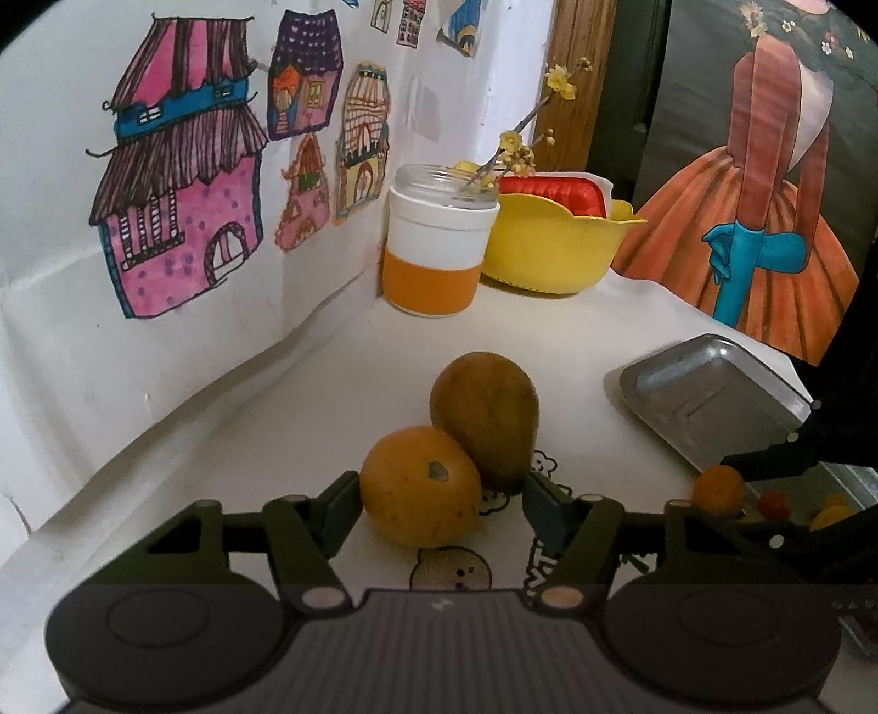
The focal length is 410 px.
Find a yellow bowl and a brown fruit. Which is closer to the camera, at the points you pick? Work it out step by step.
Yellow bowl: at (544, 249), depth ~ 33.4 cm
Brown fruit: at (483, 397), depth ~ 17.0 cm
Comparison: 17.0 < 33.4
Closer to the camera: brown fruit
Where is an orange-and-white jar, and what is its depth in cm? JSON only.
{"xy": [443, 216], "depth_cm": 26.4}
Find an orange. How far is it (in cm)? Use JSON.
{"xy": [718, 492], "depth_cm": 17.3}
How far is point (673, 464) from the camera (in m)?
0.22
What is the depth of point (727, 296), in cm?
66.5
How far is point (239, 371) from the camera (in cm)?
19.2
